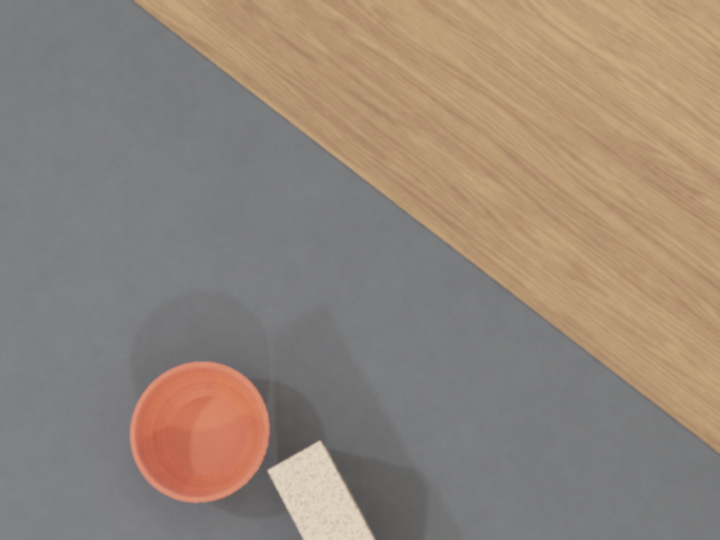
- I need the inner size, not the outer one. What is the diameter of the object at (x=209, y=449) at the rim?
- 83 mm
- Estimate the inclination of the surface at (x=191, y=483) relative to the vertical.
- 36 deg
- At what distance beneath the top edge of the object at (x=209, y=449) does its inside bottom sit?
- 32 mm
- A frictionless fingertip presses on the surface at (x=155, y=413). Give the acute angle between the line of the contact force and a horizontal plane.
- 30 deg
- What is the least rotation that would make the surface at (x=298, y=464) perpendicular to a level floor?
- 90 deg
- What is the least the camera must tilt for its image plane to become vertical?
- 76 deg
